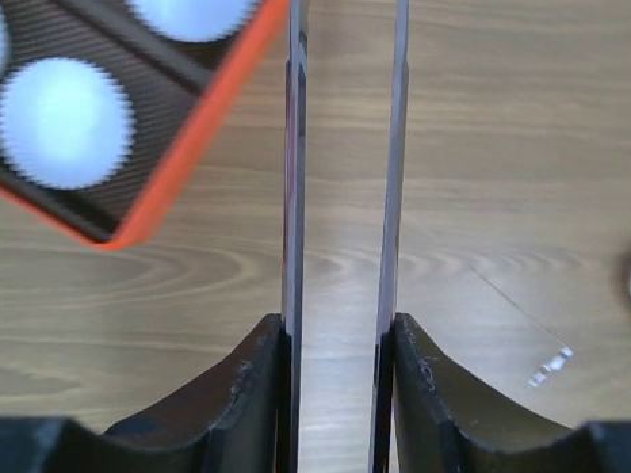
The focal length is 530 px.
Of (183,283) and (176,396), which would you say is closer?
(176,396)

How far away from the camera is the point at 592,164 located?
35.0cm

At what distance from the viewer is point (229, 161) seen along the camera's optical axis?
13.37 inches

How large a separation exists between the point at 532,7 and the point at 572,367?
9.65 inches

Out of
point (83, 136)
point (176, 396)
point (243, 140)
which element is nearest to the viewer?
point (176, 396)

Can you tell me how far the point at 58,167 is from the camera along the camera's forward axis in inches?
11.83

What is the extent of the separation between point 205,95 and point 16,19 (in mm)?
117

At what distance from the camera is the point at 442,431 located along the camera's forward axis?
70 millimetres

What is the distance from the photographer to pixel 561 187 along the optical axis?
35.0 cm

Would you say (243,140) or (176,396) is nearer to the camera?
(176,396)

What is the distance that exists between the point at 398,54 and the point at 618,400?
0.933 feet

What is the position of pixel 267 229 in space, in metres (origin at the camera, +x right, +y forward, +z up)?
(-0.030, 0.343, 0.004)

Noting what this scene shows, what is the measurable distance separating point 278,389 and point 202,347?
0.236m

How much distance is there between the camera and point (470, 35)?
13.50 inches

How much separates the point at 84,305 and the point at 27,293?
3.5cm

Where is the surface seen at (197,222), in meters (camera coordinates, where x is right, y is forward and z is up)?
(-0.075, 0.340, 0.008)

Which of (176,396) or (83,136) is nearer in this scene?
(176,396)

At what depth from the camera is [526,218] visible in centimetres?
35.0

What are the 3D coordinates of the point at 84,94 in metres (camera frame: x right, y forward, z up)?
(-0.127, 0.300, 0.078)

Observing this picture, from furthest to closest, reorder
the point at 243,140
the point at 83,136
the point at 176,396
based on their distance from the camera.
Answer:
the point at 243,140, the point at 83,136, the point at 176,396

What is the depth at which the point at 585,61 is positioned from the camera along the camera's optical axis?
1.138 feet

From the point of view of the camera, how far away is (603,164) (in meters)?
0.351

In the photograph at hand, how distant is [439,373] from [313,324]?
0.253m
